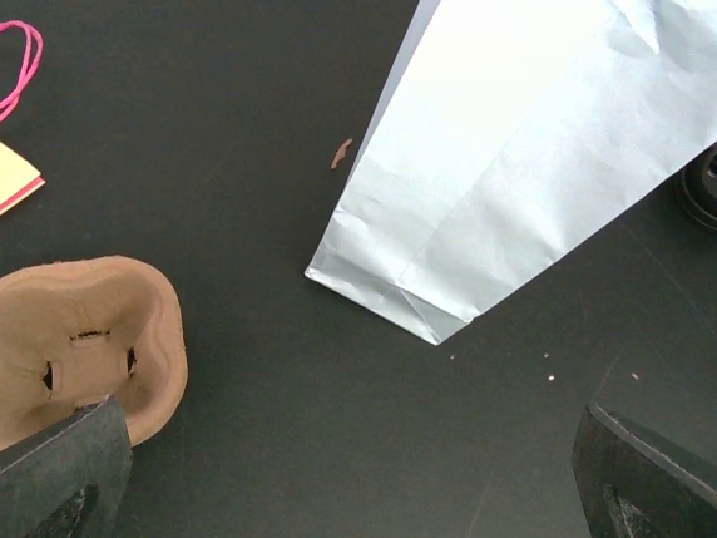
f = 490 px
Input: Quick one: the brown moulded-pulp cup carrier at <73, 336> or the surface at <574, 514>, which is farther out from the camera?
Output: It would be the surface at <574, 514>.
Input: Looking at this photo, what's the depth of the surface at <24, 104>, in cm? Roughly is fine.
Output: About 38 cm from the camera.
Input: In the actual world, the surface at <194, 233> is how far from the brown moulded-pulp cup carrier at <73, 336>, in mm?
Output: Around 110 mm.
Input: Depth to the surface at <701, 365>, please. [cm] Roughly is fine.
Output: Roughly 41 cm.
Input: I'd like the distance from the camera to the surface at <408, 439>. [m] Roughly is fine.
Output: About 0.33 m from the camera.
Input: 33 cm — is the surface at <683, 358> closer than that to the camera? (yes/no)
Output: no
